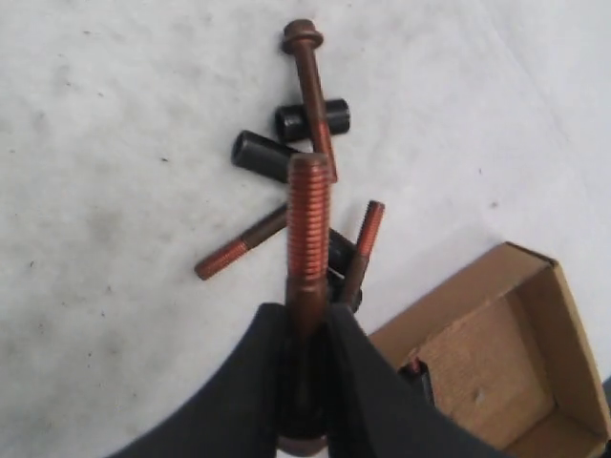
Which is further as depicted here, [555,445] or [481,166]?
[555,445]

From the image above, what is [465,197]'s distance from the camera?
11.22 inches

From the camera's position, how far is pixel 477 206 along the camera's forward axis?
28.9 cm

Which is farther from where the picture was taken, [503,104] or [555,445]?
[555,445]

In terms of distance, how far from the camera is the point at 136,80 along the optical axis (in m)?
0.212

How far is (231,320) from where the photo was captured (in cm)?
25.4

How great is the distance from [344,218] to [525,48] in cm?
14.6

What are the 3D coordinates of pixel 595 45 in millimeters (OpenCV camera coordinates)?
(178, -101, 291)

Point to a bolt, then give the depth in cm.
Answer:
(307,219), 10.6 cm

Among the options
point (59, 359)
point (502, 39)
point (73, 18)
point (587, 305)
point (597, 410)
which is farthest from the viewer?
point (587, 305)

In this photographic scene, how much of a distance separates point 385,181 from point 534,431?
0.224 m

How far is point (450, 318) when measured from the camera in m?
0.254

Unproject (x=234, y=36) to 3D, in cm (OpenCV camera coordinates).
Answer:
(-3.4, -8.1, 22.1)

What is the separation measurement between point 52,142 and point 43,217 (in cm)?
3.4

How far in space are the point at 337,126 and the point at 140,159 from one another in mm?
96

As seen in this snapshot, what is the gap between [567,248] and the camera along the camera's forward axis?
0.322 m

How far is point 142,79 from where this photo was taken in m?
0.212

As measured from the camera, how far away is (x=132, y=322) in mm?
236
